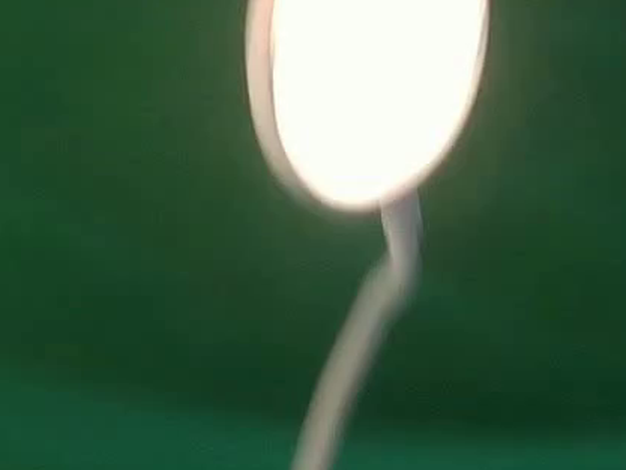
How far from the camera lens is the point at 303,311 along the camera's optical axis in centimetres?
58.7

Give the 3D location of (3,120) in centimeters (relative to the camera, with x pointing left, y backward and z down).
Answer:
(11.8, -51.8, -4.4)

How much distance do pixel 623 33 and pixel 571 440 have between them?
197 mm

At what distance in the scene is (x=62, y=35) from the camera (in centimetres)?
51.5

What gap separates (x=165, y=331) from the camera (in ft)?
1.86

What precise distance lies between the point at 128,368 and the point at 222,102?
0.12 meters

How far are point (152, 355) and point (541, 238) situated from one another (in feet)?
0.62

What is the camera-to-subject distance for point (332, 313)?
59.2 centimetres

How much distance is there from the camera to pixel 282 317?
0.58m

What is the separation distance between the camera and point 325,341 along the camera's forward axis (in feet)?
1.95

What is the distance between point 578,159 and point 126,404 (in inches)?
9.11

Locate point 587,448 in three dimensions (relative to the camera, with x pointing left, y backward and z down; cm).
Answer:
(-13.4, -66.0, 10.4)

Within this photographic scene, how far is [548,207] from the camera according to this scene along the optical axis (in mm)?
620

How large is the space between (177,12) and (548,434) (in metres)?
0.28

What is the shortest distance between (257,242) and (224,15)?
0.318 feet

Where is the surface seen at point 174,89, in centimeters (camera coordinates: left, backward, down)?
(5.5, -53.7, -5.8)

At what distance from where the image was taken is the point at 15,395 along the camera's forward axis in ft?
1.81

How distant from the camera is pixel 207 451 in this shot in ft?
1.92
